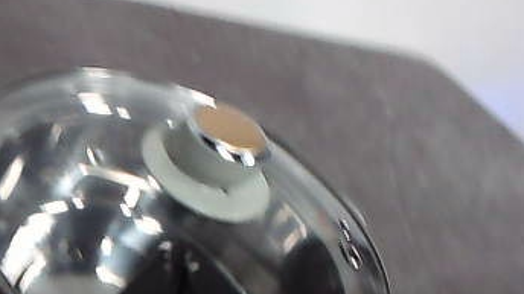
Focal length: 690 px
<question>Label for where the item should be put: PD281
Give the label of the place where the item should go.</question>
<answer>PD281</answer>
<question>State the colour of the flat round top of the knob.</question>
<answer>Copper or orange-brown</answer>
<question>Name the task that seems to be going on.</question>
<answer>Possibly reaching for a knob</answer>
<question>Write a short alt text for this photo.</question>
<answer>Shiny rounded object with a knob</answer>
<question>you're the gripper. is the small chrome-capped knob at (206, 160) less than 30 cm from your fingertips?</question>
<answer>Yep.</answer>
